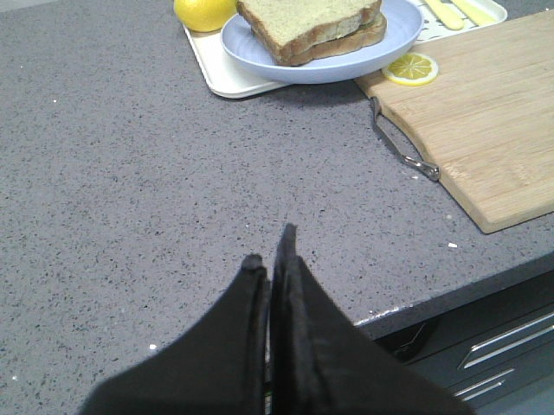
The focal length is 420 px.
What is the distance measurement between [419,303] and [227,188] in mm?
181

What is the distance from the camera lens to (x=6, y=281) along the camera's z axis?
1.068 feet

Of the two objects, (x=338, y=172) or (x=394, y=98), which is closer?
(x=338, y=172)

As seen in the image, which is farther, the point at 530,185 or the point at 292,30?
the point at 292,30

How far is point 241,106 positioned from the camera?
0.452 m

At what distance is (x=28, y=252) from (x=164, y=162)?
0.134 meters

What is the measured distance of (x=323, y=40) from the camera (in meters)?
0.438

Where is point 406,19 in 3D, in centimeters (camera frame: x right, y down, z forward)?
(14.4, -19.0, 47.9)

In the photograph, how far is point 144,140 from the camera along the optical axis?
0.425m

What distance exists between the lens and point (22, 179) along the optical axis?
0.400 m

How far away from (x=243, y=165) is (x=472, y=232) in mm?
199

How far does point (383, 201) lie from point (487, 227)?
0.078 m

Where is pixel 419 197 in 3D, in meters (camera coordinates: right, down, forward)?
(0.117, 0.008, 0.352)

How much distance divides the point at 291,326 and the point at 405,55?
434mm

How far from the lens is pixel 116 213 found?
1.195 feet

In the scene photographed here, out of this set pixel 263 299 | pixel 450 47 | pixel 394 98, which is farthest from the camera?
pixel 450 47

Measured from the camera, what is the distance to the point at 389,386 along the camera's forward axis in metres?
0.059

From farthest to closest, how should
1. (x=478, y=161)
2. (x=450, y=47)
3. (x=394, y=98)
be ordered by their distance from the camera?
(x=450, y=47) > (x=394, y=98) > (x=478, y=161)

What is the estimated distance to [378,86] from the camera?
43.0 cm

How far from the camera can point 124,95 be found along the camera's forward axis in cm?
48.0

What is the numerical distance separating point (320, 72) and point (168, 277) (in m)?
0.230

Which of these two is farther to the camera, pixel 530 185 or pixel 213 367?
pixel 530 185

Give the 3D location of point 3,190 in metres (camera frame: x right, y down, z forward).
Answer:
(-0.250, 0.002, 0.391)
